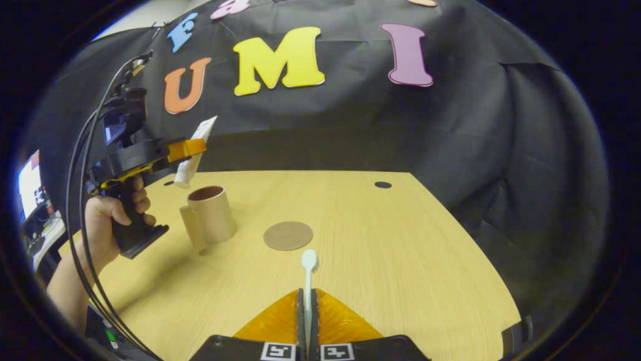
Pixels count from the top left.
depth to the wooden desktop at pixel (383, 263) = 27.9 centimetres
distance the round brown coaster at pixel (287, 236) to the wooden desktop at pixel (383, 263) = 18.6 centimetres
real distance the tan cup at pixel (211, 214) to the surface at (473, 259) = 48.3 centimetres
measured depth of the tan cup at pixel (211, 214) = 31.3 centimetres
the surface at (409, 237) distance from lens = 33.8 centimetres
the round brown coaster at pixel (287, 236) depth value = 36.2 centimetres
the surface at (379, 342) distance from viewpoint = 5.6 centimetres
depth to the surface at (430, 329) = 14.4 centimetres
